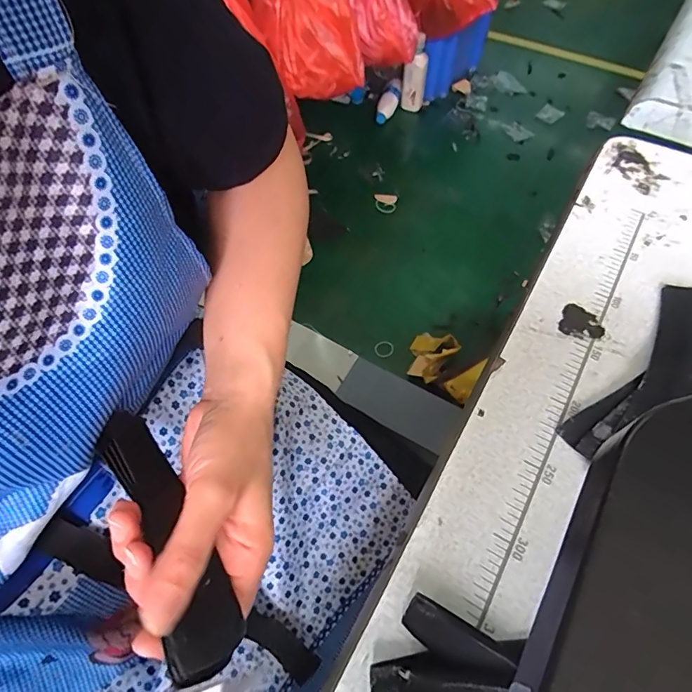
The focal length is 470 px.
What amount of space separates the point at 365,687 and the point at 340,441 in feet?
0.712

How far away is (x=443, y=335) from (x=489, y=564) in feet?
3.065

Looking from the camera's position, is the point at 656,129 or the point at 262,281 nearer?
the point at 262,281

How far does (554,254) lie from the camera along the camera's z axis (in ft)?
1.245

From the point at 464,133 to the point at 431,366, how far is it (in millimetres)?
971

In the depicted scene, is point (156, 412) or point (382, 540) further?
point (382, 540)

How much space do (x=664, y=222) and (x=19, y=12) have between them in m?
0.439

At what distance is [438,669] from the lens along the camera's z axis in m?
0.236

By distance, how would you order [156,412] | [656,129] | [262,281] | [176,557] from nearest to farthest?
1. [176,557]
2. [262,281]
3. [156,412]
4. [656,129]

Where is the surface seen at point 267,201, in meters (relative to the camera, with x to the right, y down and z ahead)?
(-0.055, -0.102, 0.332)

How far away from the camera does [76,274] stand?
0.699 ft

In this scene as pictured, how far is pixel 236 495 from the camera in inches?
9.13

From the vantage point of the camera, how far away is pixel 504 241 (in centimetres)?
140.8

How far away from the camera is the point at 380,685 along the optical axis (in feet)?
0.775

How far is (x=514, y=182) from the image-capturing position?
155.1 cm

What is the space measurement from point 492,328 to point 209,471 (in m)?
1.056

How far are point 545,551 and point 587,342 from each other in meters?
0.150

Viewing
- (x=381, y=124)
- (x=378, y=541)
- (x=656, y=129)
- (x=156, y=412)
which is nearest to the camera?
(x=156, y=412)

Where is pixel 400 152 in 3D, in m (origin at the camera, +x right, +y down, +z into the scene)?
(0.190, -0.676, 1.653)

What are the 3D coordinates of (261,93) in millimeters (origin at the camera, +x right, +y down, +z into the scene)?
(-53, -159, 299)

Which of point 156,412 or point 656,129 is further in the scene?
point 656,129

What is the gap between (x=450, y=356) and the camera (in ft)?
3.669

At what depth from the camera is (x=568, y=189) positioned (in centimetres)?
147.9
